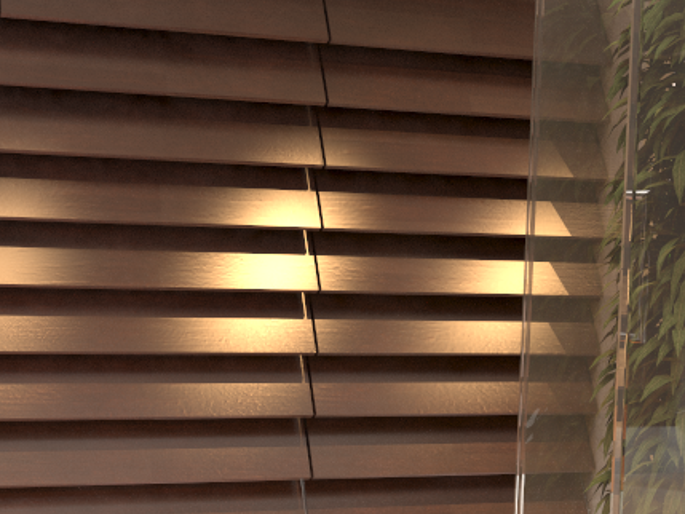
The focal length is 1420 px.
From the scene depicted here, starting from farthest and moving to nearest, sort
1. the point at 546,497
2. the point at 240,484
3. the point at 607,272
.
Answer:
the point at 240,484
the point at 546,497
the point at 607,272

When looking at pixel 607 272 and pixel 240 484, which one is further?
pixel 240 484

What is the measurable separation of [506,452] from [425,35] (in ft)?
4.44

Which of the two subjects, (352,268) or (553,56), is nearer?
(553,56)

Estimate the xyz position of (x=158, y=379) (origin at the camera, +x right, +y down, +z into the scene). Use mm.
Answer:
(-544, 361, 4195)

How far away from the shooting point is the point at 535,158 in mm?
2698

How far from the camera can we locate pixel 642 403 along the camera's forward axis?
95.6 inches

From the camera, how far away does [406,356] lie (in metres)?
4.50

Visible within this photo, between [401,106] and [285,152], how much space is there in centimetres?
40

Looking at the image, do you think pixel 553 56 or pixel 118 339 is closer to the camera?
pixel 553 56

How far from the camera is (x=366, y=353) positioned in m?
4.36

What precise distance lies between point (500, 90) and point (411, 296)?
2.35ft

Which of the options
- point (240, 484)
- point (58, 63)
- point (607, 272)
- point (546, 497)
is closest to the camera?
point (607, 272)

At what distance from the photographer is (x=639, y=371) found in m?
2.42

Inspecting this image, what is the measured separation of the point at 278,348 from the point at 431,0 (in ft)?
3.96

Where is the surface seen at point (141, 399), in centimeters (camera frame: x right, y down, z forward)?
(-59, 42, 414)

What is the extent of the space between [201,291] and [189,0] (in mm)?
868

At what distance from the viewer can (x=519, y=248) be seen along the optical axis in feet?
15.1

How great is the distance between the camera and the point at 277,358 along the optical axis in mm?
4351

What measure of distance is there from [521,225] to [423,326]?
0.45 metres

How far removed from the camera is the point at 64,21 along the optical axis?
4001 millimetres

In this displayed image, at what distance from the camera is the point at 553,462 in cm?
261

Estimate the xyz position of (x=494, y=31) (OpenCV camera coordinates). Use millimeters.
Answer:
(482, -719, 4495)
